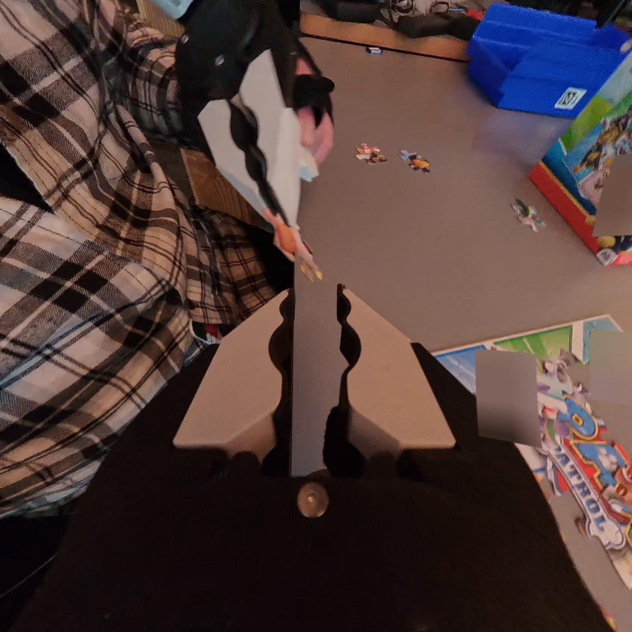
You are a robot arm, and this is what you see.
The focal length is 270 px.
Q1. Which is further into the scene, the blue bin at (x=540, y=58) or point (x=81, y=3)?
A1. It's the blue bin at (x=540, y=58).

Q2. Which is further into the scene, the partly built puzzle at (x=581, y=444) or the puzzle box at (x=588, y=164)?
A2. It's the puzzle box.

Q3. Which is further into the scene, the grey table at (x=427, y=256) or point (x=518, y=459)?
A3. It's the grey table at (x=427, y=256).

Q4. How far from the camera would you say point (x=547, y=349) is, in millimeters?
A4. That's 250mm.

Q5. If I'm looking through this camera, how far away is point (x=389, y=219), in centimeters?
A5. About 31.7cm from the camera.

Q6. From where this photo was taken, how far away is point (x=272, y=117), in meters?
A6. 0.156m from the camera.

